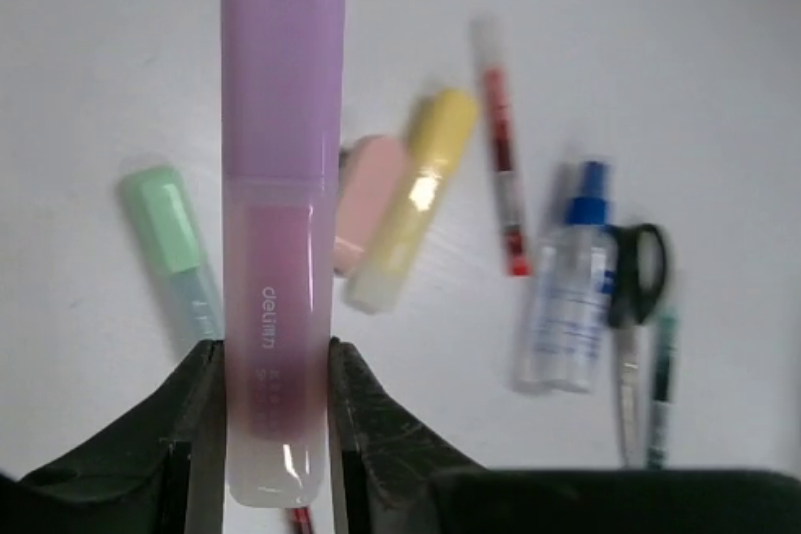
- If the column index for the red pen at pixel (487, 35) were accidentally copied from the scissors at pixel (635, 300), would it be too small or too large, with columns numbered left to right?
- too large
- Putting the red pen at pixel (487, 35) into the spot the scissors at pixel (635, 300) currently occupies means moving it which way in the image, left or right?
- right
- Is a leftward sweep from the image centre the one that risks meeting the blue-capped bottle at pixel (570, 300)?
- no
